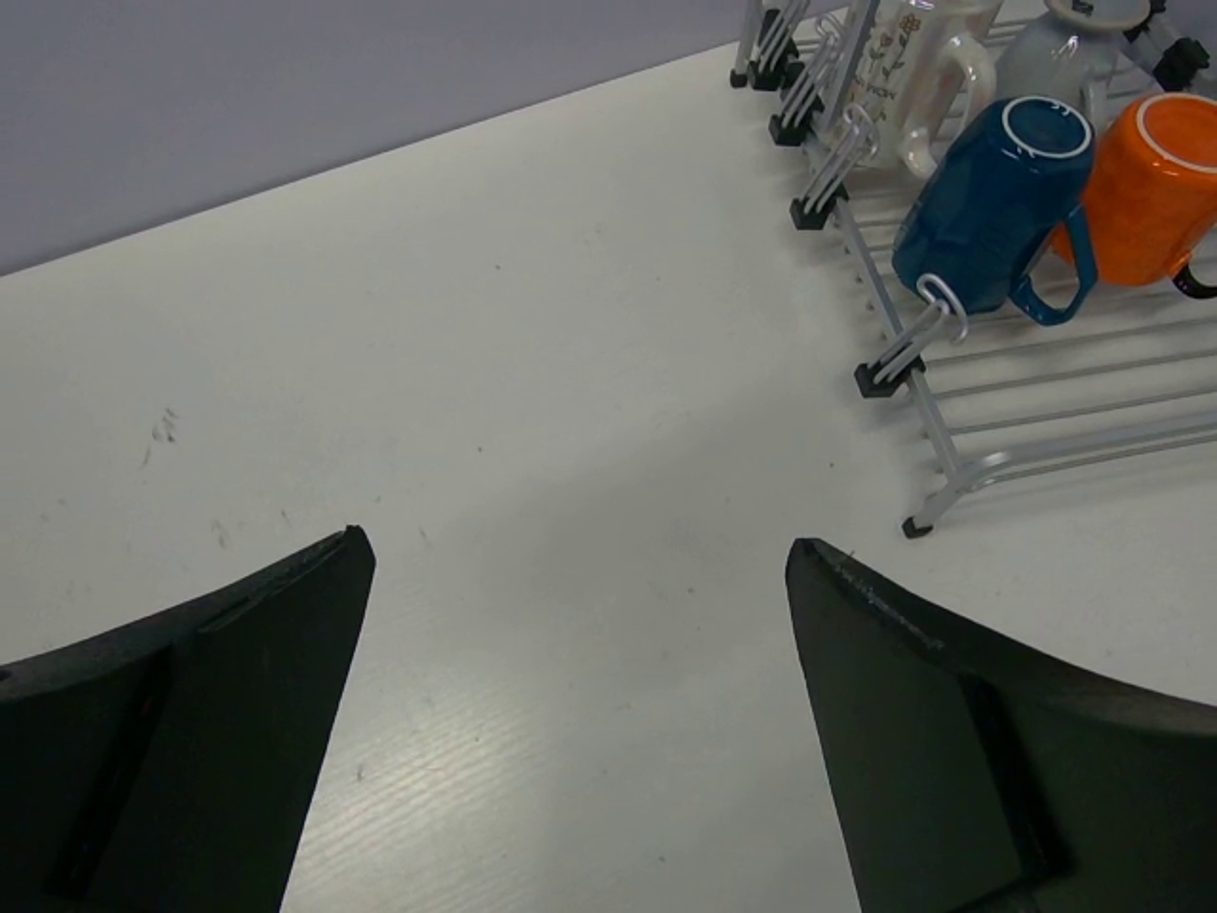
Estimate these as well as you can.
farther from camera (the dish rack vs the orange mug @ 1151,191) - the dish rack
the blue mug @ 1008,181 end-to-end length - 124 mm
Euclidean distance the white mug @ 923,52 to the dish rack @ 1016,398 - 231 mm
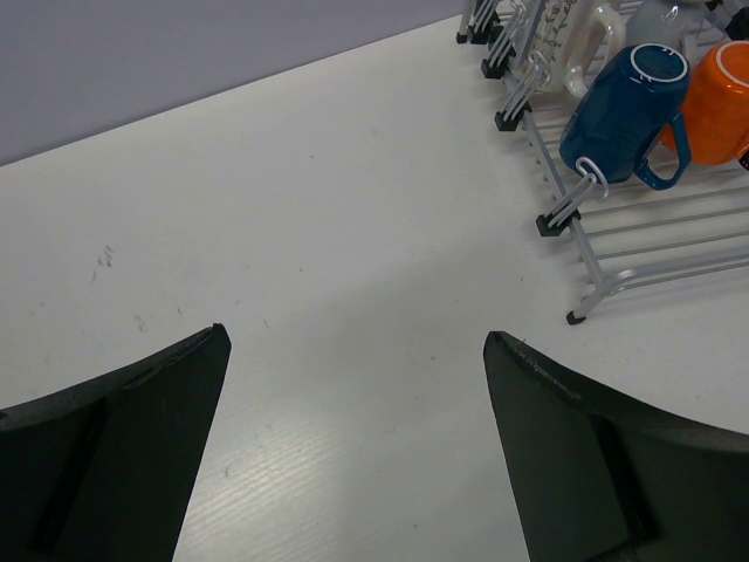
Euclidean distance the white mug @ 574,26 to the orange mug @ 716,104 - 153 mm
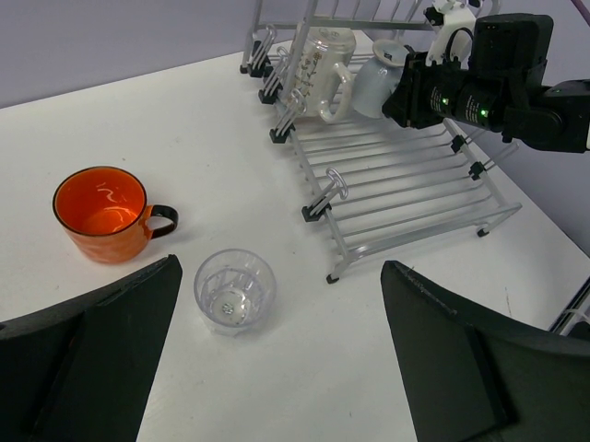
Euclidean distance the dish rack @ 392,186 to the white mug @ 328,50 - 246 mm
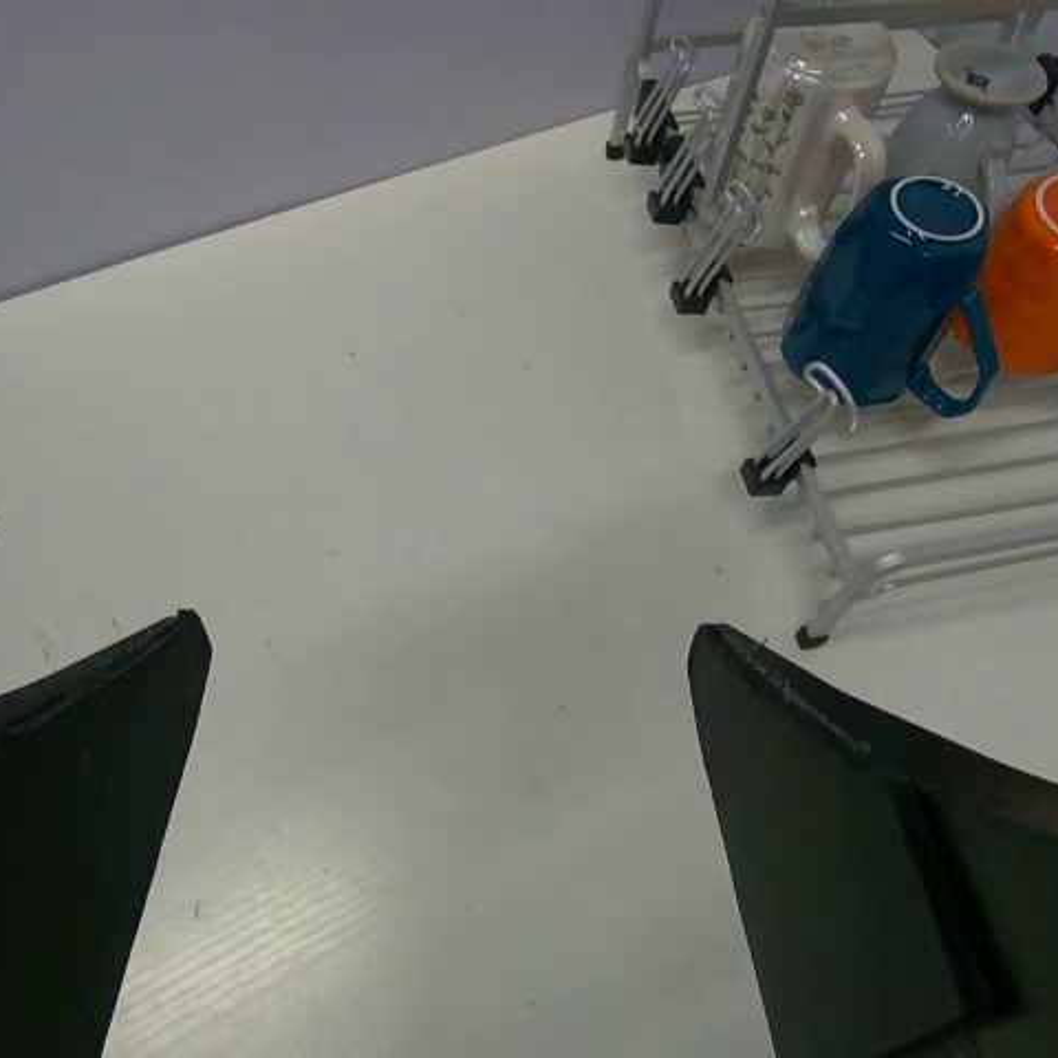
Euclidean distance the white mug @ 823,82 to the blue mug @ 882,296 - 129 mm
